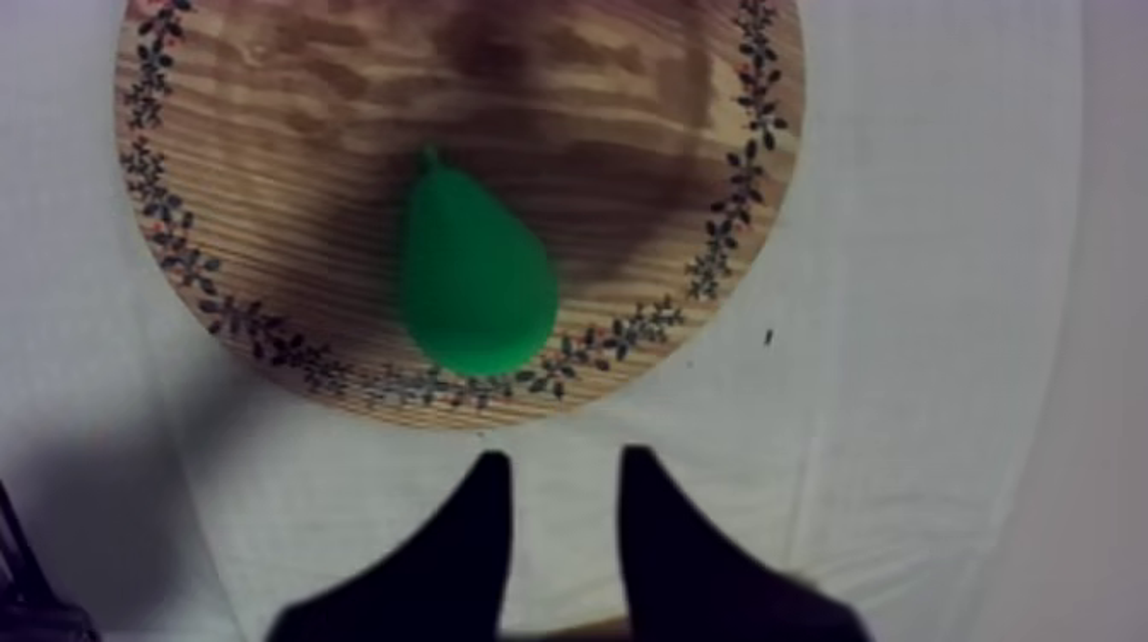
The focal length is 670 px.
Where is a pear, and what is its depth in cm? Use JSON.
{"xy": [475, 282], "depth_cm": 22.8}
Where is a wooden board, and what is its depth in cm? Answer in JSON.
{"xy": [564, 105], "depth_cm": 26.6}
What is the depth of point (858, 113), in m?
0.296
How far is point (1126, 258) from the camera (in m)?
0.324
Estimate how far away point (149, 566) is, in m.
0.289
